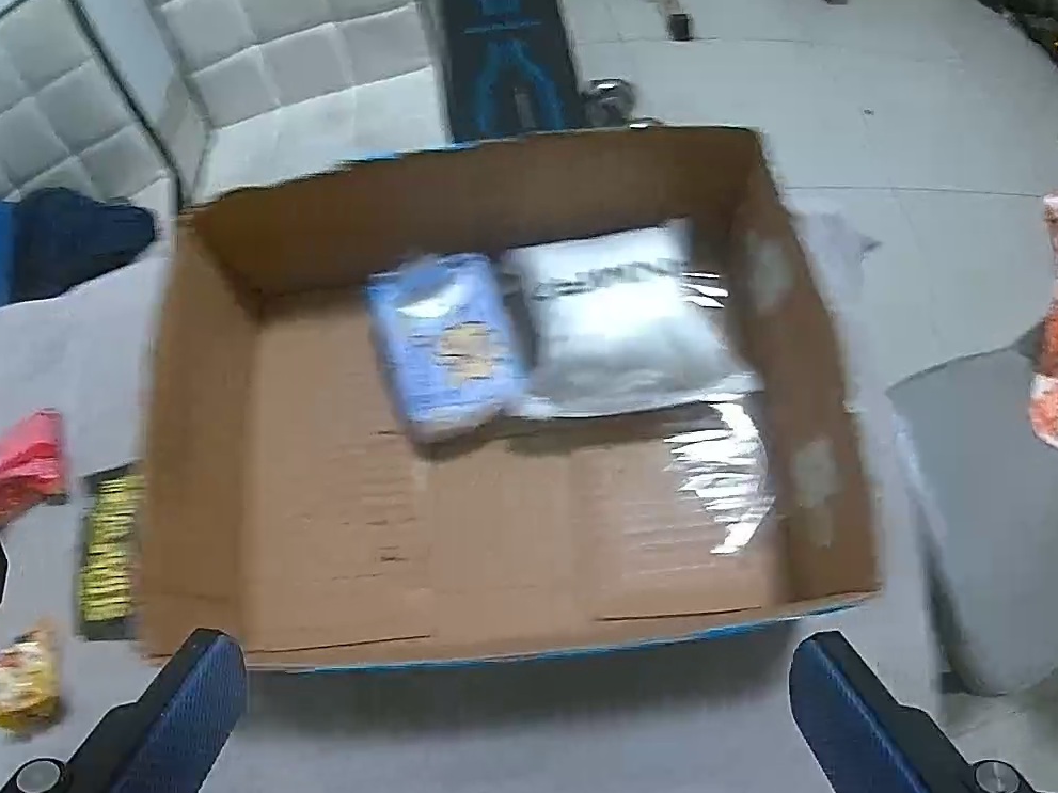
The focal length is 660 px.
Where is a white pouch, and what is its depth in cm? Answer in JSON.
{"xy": [629, 327], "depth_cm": 33.4}
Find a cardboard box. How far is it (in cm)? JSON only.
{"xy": [297, 524], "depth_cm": 37.9}
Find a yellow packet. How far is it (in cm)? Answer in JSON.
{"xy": [25, 693], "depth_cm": 32.7}
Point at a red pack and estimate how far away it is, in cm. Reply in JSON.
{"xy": [25, 461], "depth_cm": 39.2}
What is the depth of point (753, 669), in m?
0.33
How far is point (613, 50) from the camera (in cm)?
149.9
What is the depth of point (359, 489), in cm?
38.3
